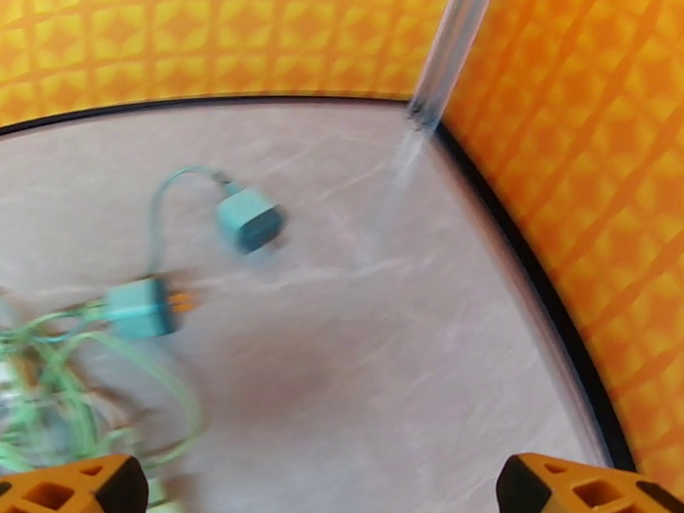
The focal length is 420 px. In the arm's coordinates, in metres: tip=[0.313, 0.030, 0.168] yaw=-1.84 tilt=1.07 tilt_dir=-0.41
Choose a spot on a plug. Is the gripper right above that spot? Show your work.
Plug: at (252, 220)
Spot straight below the gripper: (261, 488)
Error right in the image ≈ -0.019 m
Error up in the image ≈ 0.192 m
Image right, in the arm's axes = (cos(yaw), sin(yaw)) = (cos(-1.84), sin(-1.84)) = (-0.266, -0.964)
Image up, in the arm's axes = (-sin(yaw), cos(yaw)) = (0.964, -0.266)
Move = error right × image right + error up × image up = -0.019 × (-0.266, -0.964) + 0.192 × (0.964, -0.266) = (0.190, -0.033) m
Goal = tip + move = (0.313, 0.030) + (0.190, -0.033) = (0.503, -0.003) m
Length of the move = √(0.190² + (-0.033)²) = 0.193 m
Lined up (within 0.02 m)? 0.193 ≥ 0.02, so no
